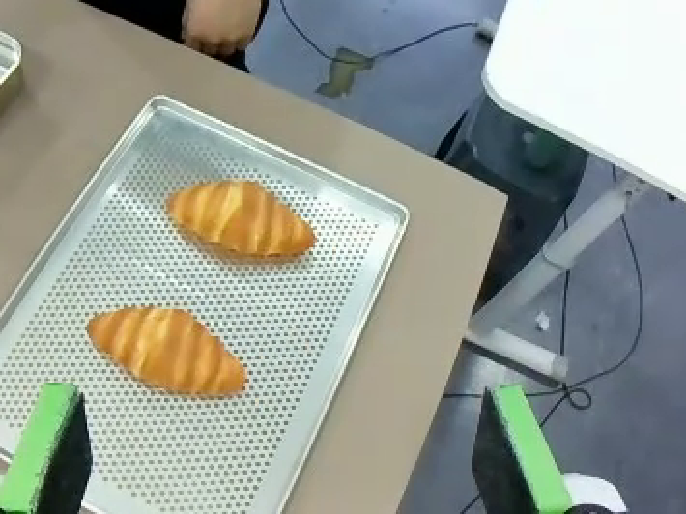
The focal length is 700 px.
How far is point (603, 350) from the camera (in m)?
1.650
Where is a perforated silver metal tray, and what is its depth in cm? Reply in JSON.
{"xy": [194, 476], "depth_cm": 57.4}
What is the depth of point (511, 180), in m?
1.345
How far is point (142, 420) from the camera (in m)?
0.592
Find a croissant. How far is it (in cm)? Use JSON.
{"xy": [167, 350], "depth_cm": 58.2}
